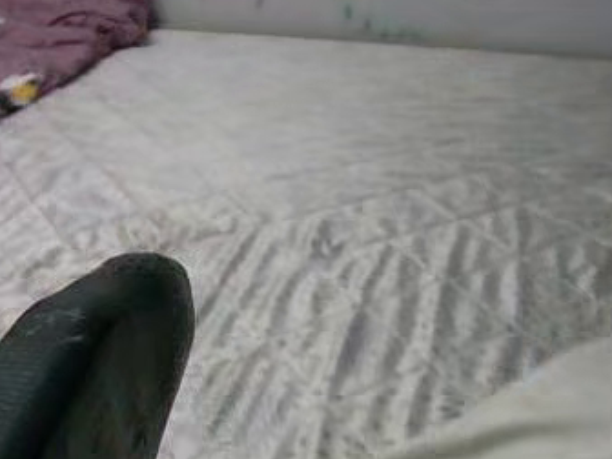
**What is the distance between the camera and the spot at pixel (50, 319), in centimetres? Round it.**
Roughly 8 centimetres from the viewpoint.

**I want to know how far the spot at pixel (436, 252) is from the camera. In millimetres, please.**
The spot at pixel (436, 252) sits about 738 millimetres away.

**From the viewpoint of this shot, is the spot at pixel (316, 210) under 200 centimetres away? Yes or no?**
yes

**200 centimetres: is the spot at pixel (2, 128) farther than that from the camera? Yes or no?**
no

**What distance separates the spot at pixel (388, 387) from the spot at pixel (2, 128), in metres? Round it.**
~0.74 metres

